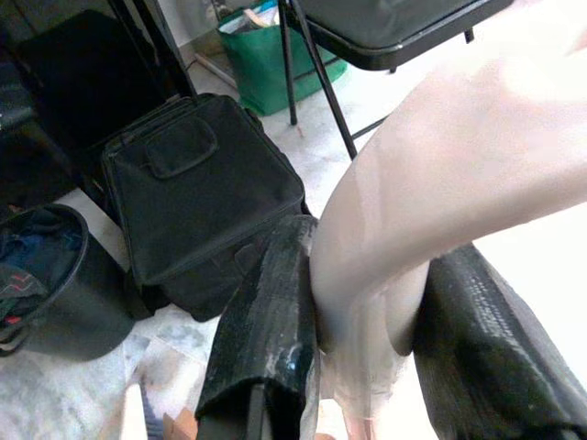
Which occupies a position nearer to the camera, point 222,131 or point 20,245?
point 20,245

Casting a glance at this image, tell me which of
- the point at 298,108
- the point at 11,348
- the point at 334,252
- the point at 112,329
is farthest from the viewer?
the point at 298,108

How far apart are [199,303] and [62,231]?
31.7 centimetres

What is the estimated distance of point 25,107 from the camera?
661 millimetres

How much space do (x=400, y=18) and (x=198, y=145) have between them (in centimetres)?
50.2

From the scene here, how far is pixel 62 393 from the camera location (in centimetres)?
80.0

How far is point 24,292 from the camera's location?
633 mm

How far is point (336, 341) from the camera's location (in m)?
0.070

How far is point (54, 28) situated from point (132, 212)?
511 mm

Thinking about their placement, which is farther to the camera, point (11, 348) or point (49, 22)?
point (49, 22)

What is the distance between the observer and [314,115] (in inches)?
46.08

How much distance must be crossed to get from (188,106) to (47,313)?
0.571 m

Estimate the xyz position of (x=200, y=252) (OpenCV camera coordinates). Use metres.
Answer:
(-0.167, 0.070, 0.646)

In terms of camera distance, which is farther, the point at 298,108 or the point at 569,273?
the point at 298,108

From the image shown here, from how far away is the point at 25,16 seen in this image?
814 millimetres

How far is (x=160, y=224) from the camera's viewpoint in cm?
72.1

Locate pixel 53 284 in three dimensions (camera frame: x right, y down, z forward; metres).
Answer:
(-0.436, 0.130, 0.653)

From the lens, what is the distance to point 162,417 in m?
0.720

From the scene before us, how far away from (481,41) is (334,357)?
2.65 inches

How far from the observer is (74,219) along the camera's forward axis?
728 millimetres

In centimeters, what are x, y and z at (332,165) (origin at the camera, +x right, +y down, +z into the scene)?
(10.9, -13.5, 102.5)

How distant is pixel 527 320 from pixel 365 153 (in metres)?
0.037

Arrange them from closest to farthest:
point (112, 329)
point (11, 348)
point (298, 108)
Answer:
point (11, 348)
point (112, 329)
point (298, 108)
